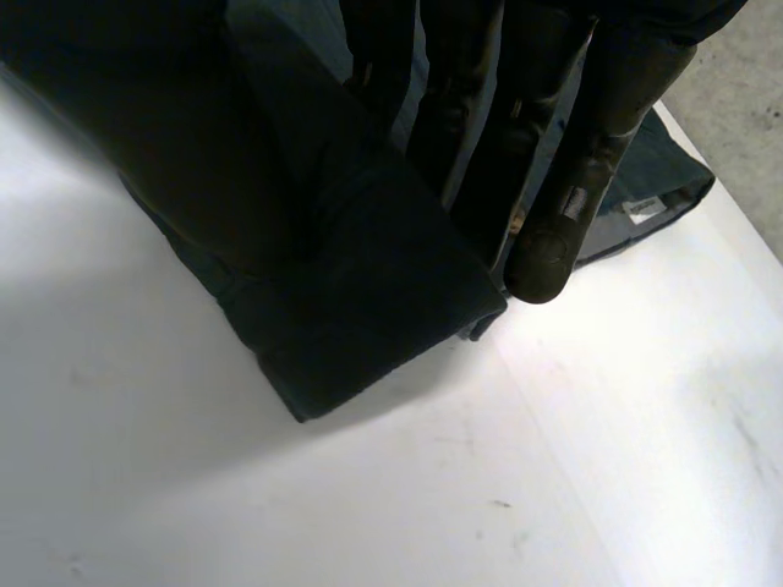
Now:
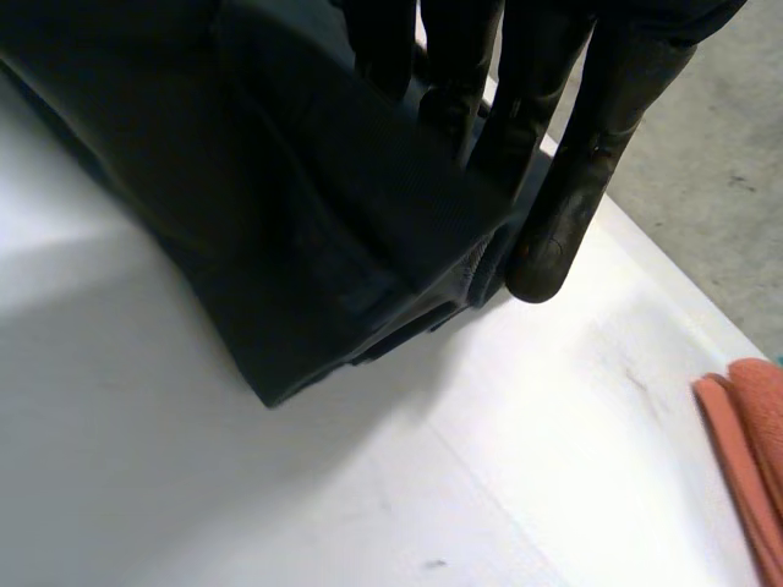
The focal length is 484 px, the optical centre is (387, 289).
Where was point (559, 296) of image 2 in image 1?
[679, 328]
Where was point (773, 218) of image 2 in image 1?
out of view
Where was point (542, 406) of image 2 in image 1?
[634, 418]
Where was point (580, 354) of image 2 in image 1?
[688, 386]
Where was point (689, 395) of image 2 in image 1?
out of view
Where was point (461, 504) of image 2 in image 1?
[535, 467]
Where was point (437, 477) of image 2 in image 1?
[518, 437]
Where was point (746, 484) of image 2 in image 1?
out of view
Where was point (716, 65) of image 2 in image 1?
out of view
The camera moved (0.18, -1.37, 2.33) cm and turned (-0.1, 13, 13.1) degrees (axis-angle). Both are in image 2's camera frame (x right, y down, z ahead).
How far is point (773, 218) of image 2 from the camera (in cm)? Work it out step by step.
In image 1: out of view, so can't triangulate
Depth: about 52.9 cm
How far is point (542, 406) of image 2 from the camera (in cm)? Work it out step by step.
In image 1: (634, 418)
Lens distortion: small
Corrected for the turn = (634, 418) rotated by (0.1, -13, -13.1) degrees = (529, 364)
Shift in y = 364 - 406 = -42 px
Pixels from centre = 364 - 289 = 75 px
Depth = (focal length * move down - pixels from centre * move ahead) / shift = (484 * (-1.37) - 75 * 2.33) / (-42) = (-663.08 - 174.75) / (-42) = -837.83 / (-42) = 19.9 cm
